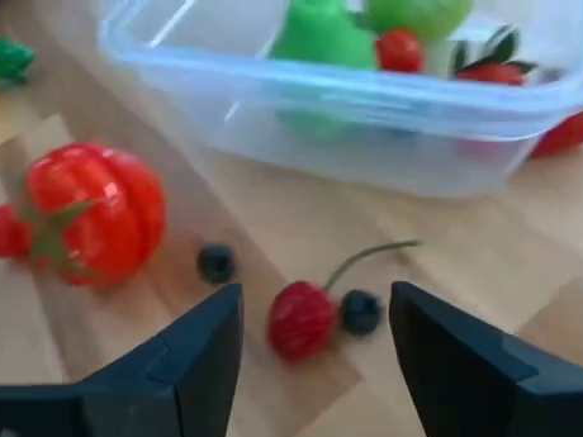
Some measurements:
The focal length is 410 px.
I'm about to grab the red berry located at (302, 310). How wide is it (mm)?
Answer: 22 millimeters
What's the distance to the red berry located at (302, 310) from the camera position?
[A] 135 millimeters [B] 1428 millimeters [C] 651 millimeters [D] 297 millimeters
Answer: A
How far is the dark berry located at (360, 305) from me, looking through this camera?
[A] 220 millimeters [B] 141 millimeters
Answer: B
